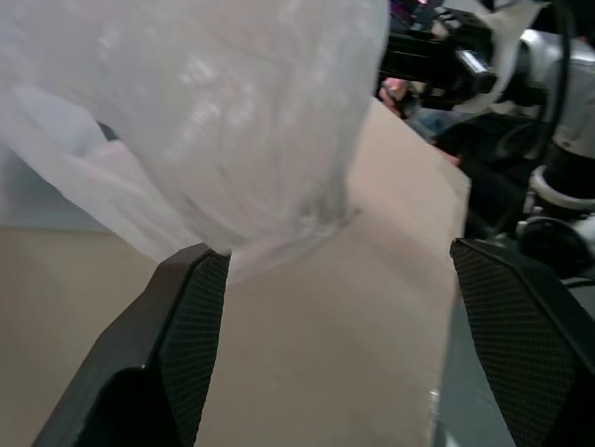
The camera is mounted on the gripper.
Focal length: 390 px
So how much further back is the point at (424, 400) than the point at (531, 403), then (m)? 0.189
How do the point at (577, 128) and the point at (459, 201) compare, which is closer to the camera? point at (577, 128)
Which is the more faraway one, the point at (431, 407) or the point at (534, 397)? point at (431, 407)
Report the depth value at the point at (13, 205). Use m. 0.182
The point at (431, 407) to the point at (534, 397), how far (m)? 0.217
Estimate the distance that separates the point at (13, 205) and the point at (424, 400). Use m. 0.263
